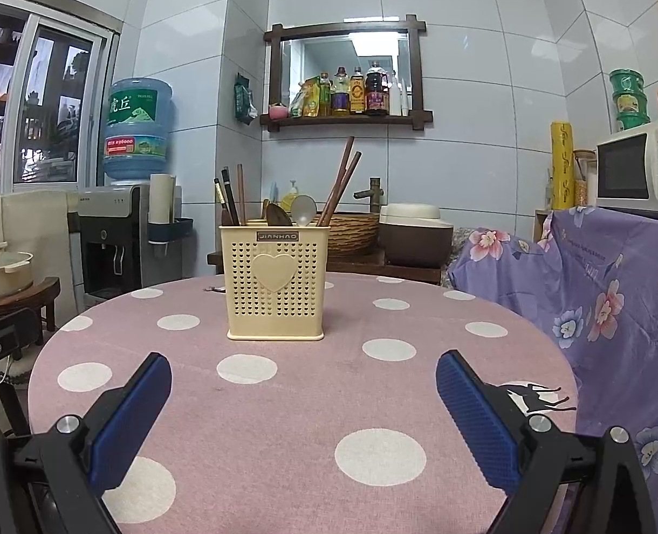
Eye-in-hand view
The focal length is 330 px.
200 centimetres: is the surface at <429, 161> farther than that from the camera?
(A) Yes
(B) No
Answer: (B)
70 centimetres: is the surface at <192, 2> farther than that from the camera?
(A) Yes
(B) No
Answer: (A)
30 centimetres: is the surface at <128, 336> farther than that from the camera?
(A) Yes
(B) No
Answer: (A)
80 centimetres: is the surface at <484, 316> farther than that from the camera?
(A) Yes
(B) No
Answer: (B)
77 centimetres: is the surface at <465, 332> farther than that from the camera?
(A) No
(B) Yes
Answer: (A)
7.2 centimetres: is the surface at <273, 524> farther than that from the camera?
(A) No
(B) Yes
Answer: (B)
